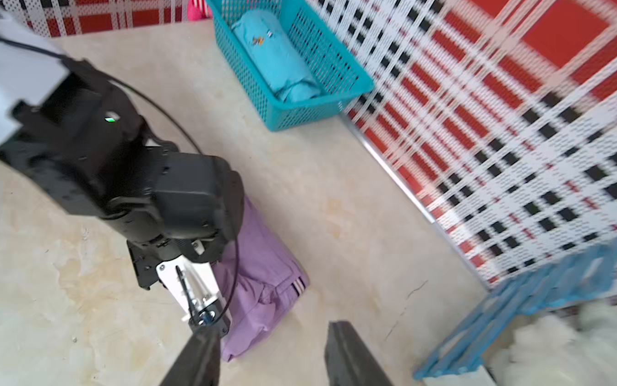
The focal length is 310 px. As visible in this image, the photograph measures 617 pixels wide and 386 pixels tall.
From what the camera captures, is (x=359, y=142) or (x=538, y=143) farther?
(x=359, y=142)

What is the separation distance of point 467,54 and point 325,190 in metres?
0.32

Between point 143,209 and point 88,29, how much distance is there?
0.66 metres

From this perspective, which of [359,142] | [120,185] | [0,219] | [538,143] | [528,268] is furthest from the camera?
[359,142]

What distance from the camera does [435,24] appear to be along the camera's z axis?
560 mm

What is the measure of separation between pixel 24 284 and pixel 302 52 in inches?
27.88

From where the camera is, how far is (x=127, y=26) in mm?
692

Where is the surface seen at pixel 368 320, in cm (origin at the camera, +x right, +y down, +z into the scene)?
(8.8, 18.4, 51.1)

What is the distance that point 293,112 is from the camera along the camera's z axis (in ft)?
1.94

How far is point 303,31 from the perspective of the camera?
759 mm

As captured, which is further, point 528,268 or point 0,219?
point 528,268

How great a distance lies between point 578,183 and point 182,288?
57.6cm

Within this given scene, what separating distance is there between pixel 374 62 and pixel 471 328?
0.49 meters

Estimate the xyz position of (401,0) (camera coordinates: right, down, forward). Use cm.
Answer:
(16.8, -33.5, 58.1)

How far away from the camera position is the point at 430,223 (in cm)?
68.0

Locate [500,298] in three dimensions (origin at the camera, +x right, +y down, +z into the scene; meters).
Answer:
(0.304, 0.156, 0.554)

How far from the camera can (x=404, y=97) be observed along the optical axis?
0.66 metres

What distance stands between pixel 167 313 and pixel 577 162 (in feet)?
2.03

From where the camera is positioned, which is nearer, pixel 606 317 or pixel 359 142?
pixel 606 317

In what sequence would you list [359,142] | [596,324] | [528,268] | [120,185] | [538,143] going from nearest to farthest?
[120,185]
[596,324]
[538,143]
[528,268]
[359,142]

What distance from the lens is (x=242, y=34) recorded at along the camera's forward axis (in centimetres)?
66.3

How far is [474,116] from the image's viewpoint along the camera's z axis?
1.905 feet

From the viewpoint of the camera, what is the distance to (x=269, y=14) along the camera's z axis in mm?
714
